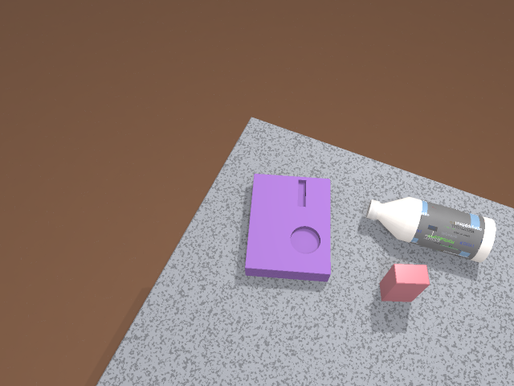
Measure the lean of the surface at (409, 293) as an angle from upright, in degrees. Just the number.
0

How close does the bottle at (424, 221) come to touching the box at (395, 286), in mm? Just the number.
55

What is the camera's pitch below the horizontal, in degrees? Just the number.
60

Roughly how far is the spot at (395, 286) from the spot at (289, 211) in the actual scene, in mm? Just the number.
191

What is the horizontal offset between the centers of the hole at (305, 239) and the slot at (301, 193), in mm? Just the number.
81

